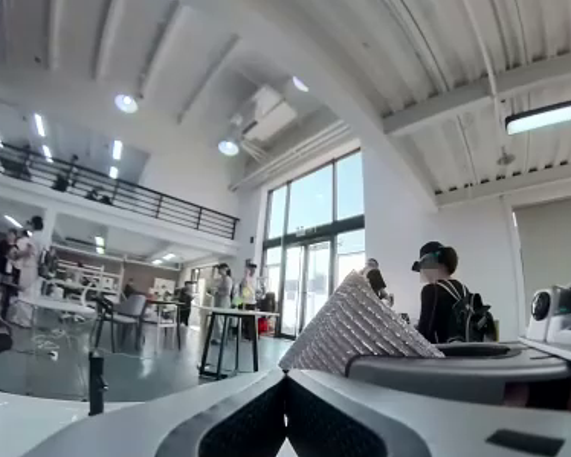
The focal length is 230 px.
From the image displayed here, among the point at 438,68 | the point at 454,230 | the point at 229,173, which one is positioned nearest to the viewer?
the point at 438,68

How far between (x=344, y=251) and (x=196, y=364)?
351.2 cm

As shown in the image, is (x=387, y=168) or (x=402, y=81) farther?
(x=387, y=168)

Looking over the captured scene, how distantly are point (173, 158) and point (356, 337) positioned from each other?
7549 mm

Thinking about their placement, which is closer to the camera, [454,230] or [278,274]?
[454,230]

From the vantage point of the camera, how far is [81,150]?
5.172 m

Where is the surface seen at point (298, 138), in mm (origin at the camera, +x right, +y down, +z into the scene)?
(335, -2356, 5855)

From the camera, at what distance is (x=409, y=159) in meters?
2.412

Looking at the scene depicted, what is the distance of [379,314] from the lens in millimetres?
113

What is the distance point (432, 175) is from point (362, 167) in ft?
6.100

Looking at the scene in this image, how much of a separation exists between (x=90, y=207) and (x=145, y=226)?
58.52 inches

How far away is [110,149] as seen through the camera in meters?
5.723

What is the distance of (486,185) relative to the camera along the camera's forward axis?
9.093 feet

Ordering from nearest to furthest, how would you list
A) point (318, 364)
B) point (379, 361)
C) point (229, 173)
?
point (379, 361)
point (318, 364)
point (229, 173)

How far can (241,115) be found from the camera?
5.525 metres

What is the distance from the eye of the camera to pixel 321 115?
5.432 meters

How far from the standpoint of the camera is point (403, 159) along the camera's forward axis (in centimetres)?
229.0

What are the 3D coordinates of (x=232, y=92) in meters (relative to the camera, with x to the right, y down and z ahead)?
(-1.337, -3.519, 5.479)

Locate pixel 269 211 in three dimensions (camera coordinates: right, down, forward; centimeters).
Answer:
(-49.8, -52.6, 711.8)

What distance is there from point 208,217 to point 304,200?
3.147m

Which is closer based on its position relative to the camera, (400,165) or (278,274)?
(400,165)

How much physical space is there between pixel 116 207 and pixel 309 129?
5.248 metres

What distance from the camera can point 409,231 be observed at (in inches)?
140.33
